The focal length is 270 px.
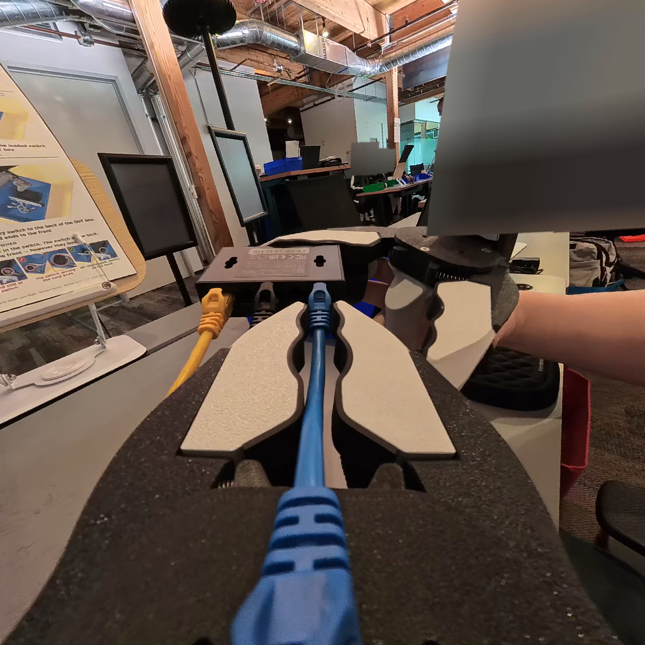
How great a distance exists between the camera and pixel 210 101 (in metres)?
4.587

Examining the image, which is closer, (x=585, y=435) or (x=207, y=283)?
(x=207, y=283)

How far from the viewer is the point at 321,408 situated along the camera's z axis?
3.20 inches

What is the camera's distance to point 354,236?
20.1cm

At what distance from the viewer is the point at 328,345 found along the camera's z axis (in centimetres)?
43.3

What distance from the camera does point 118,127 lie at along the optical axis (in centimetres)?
326.3

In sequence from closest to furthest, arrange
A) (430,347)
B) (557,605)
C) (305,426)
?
1. (557,605)
2. (305,426)
3. (430,347)

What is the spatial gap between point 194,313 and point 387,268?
0.567 meters

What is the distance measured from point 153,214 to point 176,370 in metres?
0.743

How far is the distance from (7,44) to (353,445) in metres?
4.585

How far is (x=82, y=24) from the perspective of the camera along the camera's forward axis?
2.724 m

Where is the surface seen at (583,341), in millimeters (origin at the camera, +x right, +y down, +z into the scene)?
(241, 18, 250)

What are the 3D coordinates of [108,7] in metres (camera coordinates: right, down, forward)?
(-1.746, -2.572, 2.210)

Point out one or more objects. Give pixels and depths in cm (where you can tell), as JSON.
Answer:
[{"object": "stand", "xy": [67, 368], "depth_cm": 47.1}, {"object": "black cord", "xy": [265, 296]}, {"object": "black switch", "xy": [272, 261], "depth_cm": 16.4}, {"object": "yellow cord", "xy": [212, 314]}, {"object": "blue cord", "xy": [316, 366]}]

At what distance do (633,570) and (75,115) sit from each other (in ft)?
15.612

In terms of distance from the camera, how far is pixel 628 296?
24.8cm

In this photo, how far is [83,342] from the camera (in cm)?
251.2

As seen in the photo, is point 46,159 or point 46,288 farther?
point 46,159
